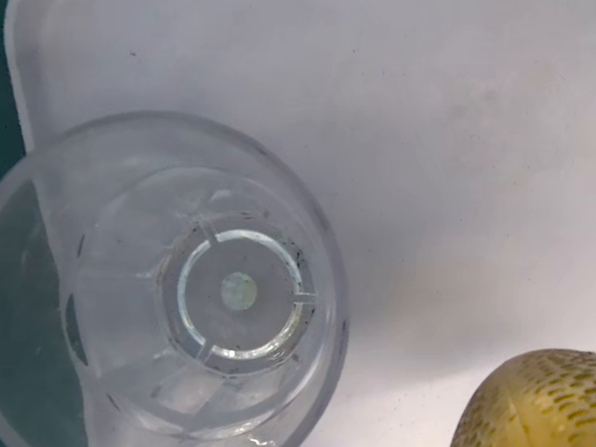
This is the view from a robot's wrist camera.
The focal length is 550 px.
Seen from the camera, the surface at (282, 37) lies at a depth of 22.2 cm.
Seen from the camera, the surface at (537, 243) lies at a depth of 20.6 cm.
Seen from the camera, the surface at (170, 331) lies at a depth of 22.1 cm.
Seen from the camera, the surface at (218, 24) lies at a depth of 22.5 cm.
